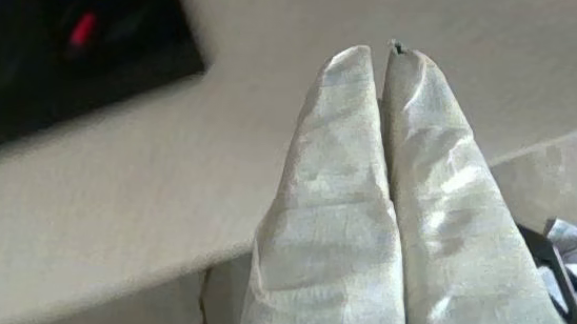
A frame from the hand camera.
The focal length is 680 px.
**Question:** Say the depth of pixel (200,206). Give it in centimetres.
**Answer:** ~37.0 cm

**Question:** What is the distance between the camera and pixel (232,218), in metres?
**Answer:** ~0.369 m

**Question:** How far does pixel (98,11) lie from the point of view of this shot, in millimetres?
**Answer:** ~356 mm

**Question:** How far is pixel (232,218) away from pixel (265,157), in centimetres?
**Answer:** ~3.9 cm

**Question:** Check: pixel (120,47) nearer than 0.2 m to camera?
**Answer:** no

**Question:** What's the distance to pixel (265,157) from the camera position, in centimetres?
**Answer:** ~36.0 cm

